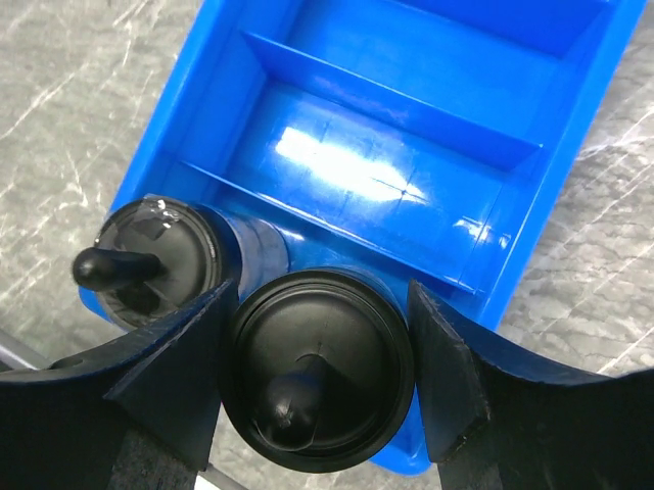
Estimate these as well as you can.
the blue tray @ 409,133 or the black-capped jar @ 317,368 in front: the black-capped jar
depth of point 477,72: 26.6 centimeters
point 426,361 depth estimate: 11.6 centimeters
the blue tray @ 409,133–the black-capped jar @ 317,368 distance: 19.8 centimeters
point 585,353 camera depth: 25.4 centimeters
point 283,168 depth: 28.1 centimeters
